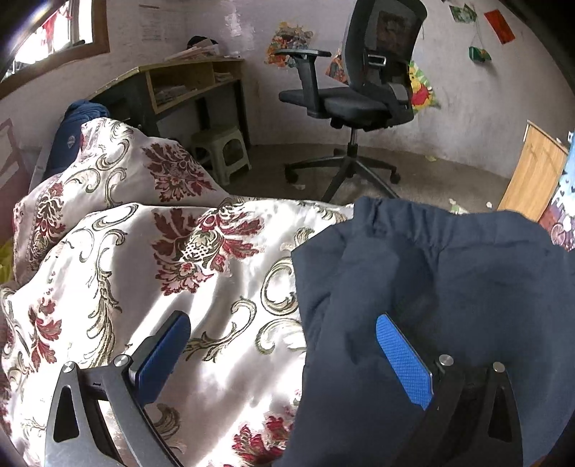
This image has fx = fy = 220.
Does the gap between the lens and the chair near (359, 90) exceed 37in? Return JSON.
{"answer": false}

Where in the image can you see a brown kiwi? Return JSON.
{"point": null}

Work out how far the stool is from the camera's viewpoint. I need it in inches. Return JSON.
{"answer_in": 45.5}

